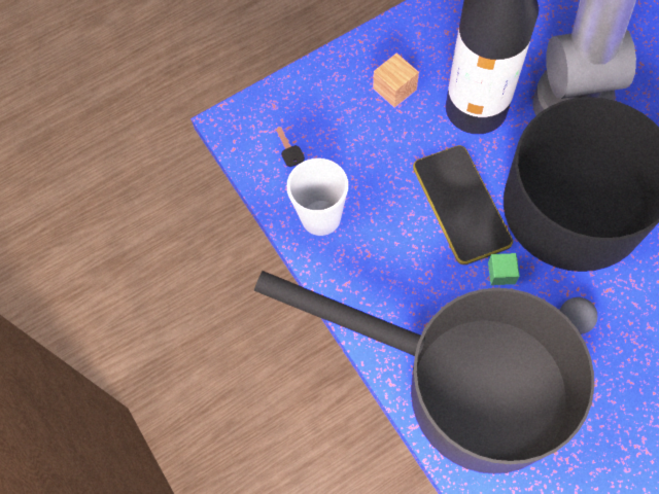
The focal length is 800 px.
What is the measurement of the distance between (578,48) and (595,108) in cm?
7.1

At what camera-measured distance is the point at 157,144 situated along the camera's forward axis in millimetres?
2005

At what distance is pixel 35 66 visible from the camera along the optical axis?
83.07 inches

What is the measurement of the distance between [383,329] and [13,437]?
1.400ft

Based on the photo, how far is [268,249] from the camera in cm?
188.4

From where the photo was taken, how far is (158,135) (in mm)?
2015

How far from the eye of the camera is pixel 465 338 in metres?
0.864

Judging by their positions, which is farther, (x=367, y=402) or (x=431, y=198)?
(x=367, y=402)

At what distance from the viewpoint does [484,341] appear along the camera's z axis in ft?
2.826

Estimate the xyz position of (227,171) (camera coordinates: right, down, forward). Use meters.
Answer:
(-0.123, -0.091, 0.959)

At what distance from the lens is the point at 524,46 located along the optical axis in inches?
32.43

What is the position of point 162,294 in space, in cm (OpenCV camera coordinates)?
(-38.8, 11.1, 185.0)

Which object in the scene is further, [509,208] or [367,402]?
[367,402]

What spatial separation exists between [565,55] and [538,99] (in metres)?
0.097

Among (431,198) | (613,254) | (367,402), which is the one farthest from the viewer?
(367,402)

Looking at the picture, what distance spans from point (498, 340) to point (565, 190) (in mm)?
200

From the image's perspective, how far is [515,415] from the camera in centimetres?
83.0

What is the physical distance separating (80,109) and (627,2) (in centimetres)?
157.6

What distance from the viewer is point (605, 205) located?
0.918 meters

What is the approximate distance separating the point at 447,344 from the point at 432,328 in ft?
0.205

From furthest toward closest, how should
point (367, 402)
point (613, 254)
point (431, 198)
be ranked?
1. point (367, 402)
2. point (431, 198)
3. point (613, 254)

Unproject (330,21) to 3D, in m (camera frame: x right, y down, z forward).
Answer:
(0.001, -0.603, 2.131)
